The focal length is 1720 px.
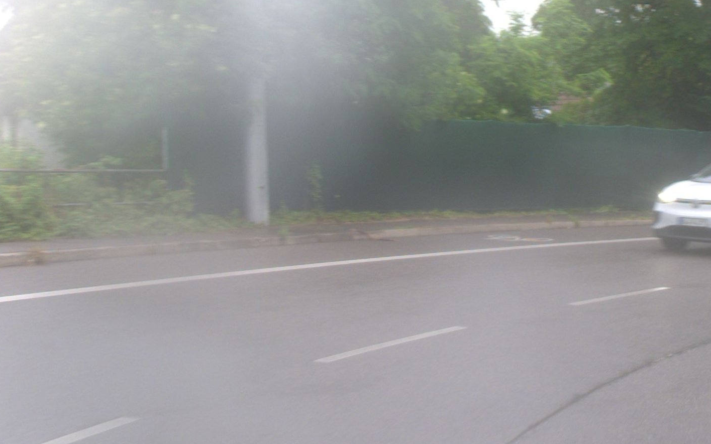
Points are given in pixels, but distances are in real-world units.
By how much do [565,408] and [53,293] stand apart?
7.18 m

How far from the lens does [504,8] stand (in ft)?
95.1

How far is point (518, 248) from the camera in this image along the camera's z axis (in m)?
25.9

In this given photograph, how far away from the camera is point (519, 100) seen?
34.3 metres

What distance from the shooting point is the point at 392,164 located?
1179 inches

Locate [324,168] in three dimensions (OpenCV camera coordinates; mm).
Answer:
(-508, -868, 28040)

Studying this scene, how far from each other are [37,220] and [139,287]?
4.55 m

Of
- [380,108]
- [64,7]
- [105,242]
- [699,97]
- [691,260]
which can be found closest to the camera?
[105,242]

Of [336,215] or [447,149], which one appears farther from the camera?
[447,149]

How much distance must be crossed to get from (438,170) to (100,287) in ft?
46.9

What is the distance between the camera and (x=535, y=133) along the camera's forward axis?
33.3 metres

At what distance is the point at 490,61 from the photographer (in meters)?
34.1

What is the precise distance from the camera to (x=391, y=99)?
29.7 meters

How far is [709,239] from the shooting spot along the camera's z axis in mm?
27872

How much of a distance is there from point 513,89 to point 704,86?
13026 millimetres

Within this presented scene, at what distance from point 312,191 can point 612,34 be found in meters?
14.2

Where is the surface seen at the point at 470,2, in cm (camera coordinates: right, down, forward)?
(193, -366, 2886)

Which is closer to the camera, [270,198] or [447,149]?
[270,198]

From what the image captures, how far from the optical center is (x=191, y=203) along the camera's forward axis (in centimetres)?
2472

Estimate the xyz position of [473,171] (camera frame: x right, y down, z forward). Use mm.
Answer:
(2171, -936, 31702)

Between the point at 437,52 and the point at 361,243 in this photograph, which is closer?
the point at 361,243

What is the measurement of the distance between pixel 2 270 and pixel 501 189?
15.5 metres

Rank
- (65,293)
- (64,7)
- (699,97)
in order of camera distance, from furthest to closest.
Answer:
(699,97), (64,7), (65,293)
